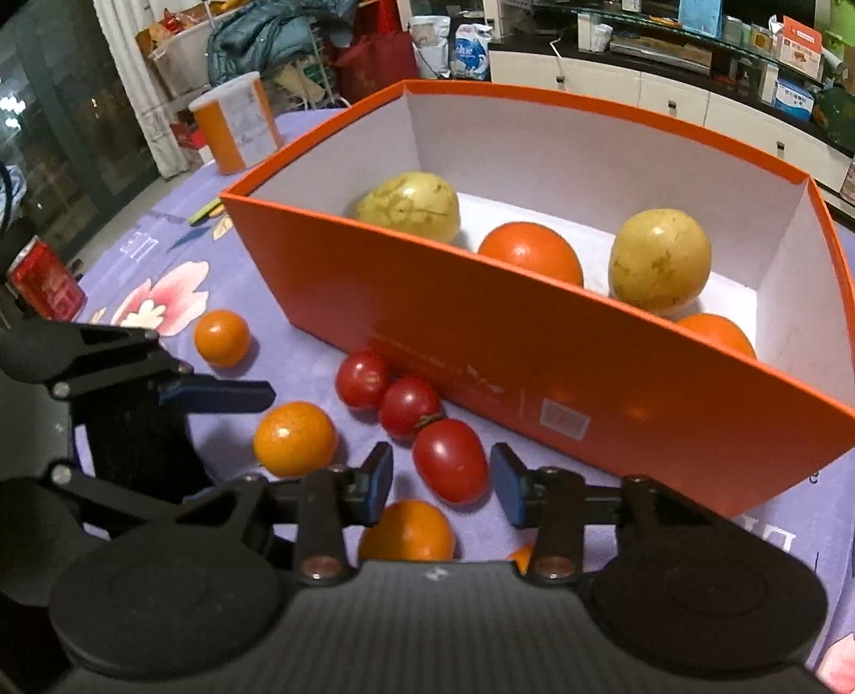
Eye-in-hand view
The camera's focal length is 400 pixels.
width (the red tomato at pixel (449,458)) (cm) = 2.6
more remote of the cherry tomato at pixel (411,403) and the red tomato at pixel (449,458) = cherry tomato
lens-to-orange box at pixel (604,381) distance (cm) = 11.9
